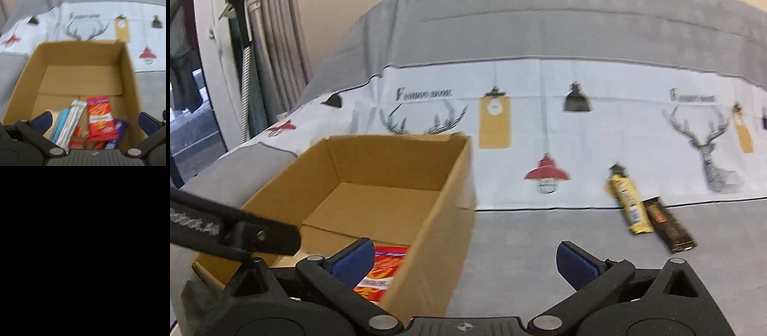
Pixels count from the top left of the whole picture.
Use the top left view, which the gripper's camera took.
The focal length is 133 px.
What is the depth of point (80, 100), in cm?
37.2
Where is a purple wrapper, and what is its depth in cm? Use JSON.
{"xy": [119, 131], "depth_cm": 28.0}
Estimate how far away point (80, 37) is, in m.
0.51
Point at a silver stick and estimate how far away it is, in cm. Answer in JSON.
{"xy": [71, 122], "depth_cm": 30.3}
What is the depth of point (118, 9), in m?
0.50
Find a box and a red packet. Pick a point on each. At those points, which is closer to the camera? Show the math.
Box: at (128, 61), depth ~ 34.3 cm
Red packet: at (100, 116), depth ~ 30.7 cm
Compare the depths: 30.7 < 34.3
Closer: red packet
